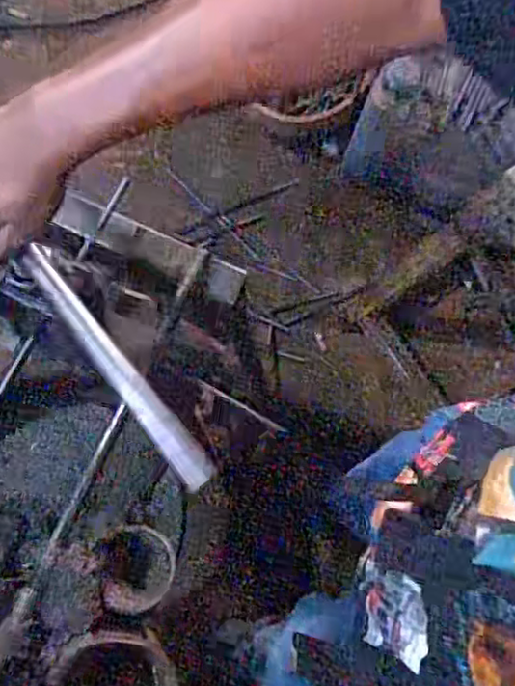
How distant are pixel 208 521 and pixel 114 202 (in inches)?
14.02

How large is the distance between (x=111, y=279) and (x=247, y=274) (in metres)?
0.15

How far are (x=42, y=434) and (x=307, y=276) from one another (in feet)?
1.09

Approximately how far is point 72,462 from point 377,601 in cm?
34.9

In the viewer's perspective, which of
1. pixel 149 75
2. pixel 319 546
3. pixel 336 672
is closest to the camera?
pixel 149 75

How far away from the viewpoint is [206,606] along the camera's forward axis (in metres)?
0.65

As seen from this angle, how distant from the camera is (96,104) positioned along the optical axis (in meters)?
0.42

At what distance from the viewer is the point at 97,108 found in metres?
0.42

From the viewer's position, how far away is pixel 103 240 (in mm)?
687

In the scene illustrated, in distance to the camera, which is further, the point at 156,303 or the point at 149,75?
the point at 156,303

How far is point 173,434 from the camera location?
438 mm

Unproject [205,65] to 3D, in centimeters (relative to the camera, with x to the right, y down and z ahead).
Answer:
(-3.3, -16.7, 40.0)

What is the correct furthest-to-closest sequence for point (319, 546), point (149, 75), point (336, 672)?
point (319, 546), point (336, 672), point (149, 75)

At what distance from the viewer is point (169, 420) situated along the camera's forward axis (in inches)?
17.39

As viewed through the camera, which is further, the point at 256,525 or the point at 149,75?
the point at 256,525

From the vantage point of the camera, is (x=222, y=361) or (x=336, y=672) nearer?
(x=336, y=672)

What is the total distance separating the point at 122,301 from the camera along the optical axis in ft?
2.34

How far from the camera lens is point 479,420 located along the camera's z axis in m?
0.55

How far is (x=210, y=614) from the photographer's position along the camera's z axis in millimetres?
652

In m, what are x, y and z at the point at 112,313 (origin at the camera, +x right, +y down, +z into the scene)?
(-0.165, -0.034, 0.719)

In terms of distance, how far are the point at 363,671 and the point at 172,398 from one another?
33.8 centimetres

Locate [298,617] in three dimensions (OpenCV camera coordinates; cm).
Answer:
(4.1, 28.2, 65.6)

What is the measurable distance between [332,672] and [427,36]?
548mm
